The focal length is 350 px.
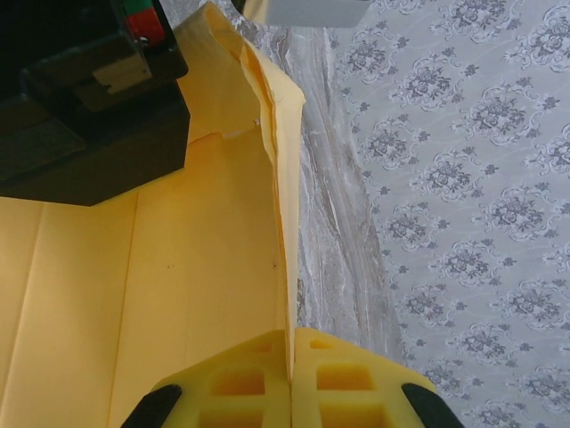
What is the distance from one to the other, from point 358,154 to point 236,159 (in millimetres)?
372

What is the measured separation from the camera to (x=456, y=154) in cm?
42.2

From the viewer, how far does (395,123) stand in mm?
448

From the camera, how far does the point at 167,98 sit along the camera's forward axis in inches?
3.69

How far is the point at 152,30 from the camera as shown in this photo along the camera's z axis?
0.069m

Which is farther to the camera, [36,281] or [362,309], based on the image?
[362,309]

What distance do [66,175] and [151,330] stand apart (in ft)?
0.222

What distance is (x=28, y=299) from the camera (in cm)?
12.0

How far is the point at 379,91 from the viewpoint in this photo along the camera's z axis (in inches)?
17.61

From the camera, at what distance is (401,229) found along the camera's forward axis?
0.480 metres

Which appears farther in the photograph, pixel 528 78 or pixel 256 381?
pixel 528 78

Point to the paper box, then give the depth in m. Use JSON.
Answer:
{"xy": [179, 285], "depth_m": 0.134}

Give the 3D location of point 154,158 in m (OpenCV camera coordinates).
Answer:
(-0.043, -0.018, 0.112)

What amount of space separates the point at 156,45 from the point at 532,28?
43.1 centimetres

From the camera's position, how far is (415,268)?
48.4 cm

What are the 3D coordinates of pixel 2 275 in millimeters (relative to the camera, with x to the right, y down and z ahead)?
(-94, 20, 114)

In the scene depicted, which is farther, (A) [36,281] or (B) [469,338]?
(B) [469,338]

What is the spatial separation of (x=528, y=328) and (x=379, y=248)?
0.206m
